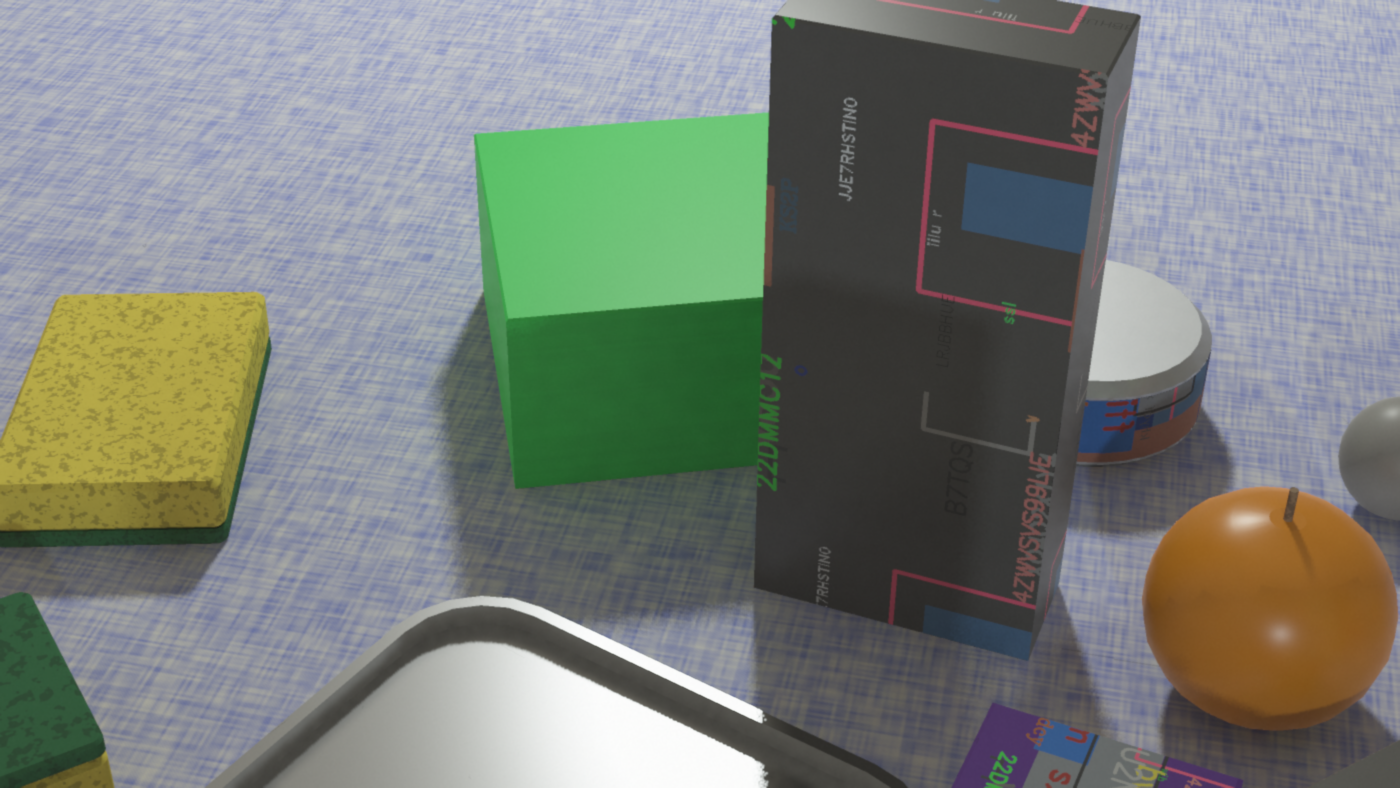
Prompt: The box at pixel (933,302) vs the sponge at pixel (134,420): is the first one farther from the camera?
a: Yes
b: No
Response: b

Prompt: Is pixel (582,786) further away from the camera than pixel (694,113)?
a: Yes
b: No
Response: b

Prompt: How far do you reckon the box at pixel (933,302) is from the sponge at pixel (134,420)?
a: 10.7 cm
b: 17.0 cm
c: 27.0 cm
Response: c

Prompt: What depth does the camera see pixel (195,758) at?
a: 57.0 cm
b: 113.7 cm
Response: a

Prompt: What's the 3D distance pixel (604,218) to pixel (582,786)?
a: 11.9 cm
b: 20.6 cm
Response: b

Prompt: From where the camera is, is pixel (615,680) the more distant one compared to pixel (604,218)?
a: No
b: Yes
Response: a

